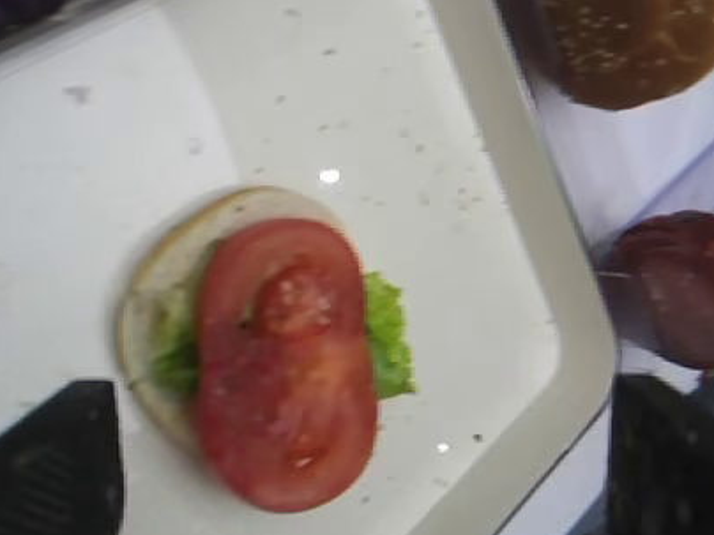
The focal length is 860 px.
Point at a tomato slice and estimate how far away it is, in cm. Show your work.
Pixel: (285, 398)
Edges: (287, 221), (287, 511)
Apparent size = 511 − 221 = 290 px
True size ≈ 8.9 cm
Depth = focal length × true size ÷ apparent size = 860 × 8.9 ÷ 290 = 26.4 cm
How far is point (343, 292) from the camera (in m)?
0.274
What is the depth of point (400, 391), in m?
0.294
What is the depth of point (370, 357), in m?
0.281
